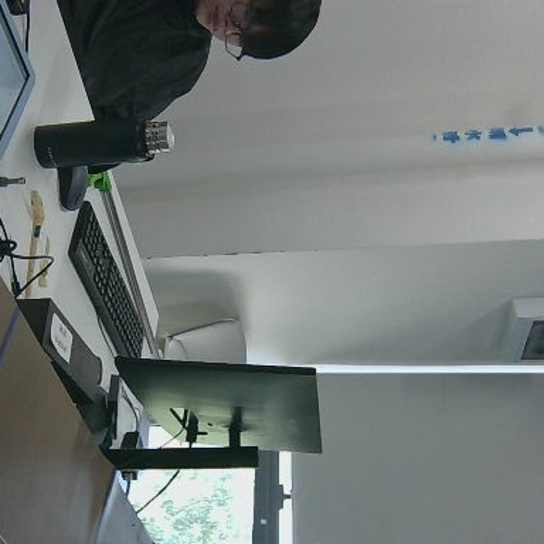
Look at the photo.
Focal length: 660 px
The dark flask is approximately 2.6 inches in width.
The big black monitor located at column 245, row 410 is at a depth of 45.3 inches.
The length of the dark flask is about 9.0 inches.
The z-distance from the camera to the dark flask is 41.8 inches.
